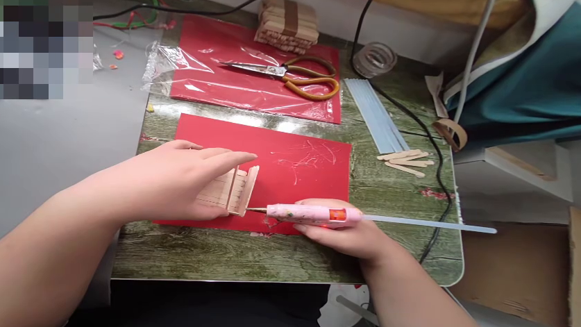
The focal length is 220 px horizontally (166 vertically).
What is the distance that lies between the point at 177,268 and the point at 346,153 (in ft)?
1.163

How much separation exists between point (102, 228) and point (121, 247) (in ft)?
0.359

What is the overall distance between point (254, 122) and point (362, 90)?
23.8 cm

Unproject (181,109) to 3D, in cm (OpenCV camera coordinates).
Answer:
(-15.9, -10.7, 29.9)

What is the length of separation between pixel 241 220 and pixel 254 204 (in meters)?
0.039

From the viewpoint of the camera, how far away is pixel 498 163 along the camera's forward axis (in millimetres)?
719

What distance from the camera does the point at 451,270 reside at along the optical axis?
1.544 ft

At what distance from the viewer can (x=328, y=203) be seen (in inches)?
12.12

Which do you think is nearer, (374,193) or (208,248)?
(208,248)

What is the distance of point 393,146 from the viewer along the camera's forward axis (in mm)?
480

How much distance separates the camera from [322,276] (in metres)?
0.339

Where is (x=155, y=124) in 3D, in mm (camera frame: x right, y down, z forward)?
(-189, -74, 275)

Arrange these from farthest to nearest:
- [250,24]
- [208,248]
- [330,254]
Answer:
[250,24] > [330,254] > [208,248]

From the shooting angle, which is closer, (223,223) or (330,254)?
(223,223)

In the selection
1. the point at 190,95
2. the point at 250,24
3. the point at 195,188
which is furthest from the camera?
the point at 250,24

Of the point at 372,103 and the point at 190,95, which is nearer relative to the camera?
the point at 190,95

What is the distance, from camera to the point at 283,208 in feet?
0.862

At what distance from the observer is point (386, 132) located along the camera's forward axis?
48.0cm

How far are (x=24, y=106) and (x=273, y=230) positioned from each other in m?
0.396

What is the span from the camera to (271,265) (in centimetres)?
30.6

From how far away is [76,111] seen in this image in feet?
0.746

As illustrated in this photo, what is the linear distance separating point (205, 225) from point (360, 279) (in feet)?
0.888

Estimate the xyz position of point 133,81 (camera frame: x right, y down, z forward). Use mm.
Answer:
(-221, -158, 275)
